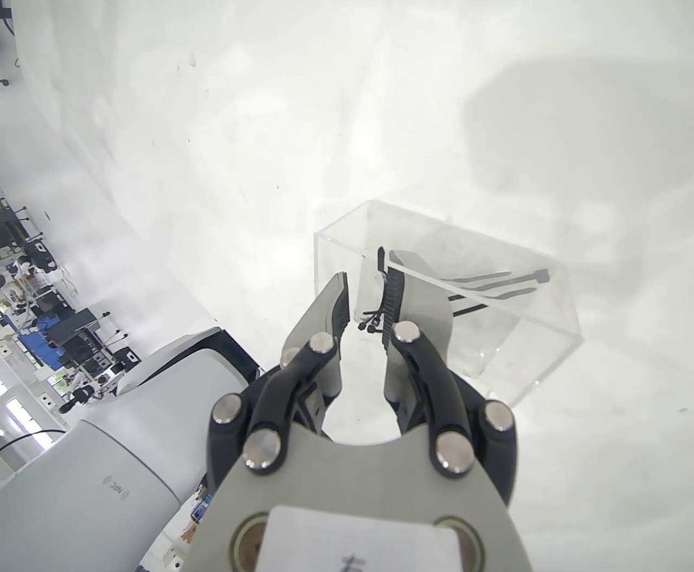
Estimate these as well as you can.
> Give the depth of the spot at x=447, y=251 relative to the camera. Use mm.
~117 millimeters
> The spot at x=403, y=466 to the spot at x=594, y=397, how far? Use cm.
~12.0 centimeters
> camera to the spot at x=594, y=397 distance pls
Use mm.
~119 millimeters
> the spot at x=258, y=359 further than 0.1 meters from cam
yes
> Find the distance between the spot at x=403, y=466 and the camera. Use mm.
~57 millimeters
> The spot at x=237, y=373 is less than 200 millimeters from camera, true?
no
